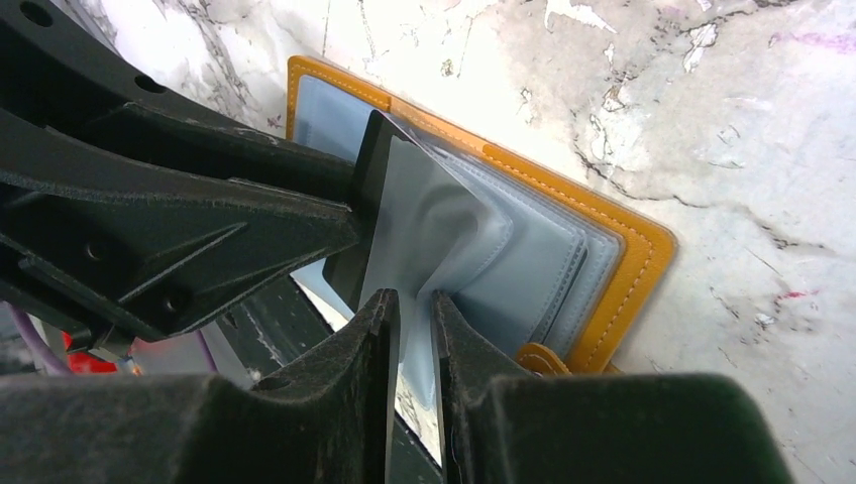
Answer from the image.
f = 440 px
Gripper pointing at the pale plastic sleeve at column 434, row 222 with under 4cm of offset from its axis? Answer yes or no.
=> Yes
Quick check: fingertips to the pale plastic sleeve at column 434, row 222, along the approach axis, how far?
=> 1.9cm
